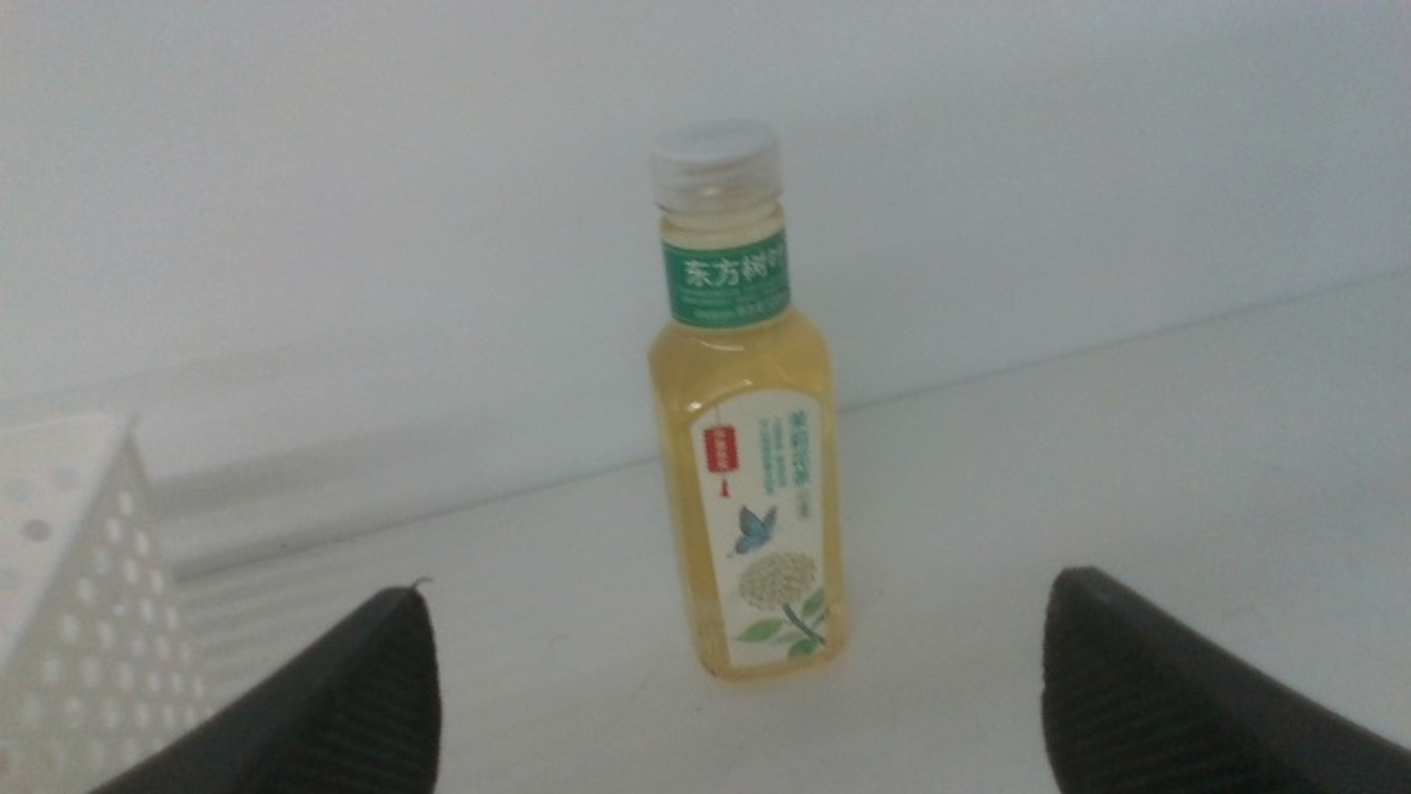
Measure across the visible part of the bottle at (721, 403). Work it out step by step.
True size ≈ 5.9 cm
Opposite edges: (658, 413), (831, 388)
Size in pixels = √((831 - 658)² + (413 - 388)²) = 175 px
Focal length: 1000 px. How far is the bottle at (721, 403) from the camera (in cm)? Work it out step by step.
Distance = focal length × true size / size in pixels = 1000 × 5.9 / 175 = 33.7 cm
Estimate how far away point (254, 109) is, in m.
0.404
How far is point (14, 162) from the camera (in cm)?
38.9
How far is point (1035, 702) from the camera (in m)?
0.365
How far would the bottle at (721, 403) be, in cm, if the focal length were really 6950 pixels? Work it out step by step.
Distance = focal length × true size / size in pixels = 6950 × 5.9 / 175 = 234.3 cm
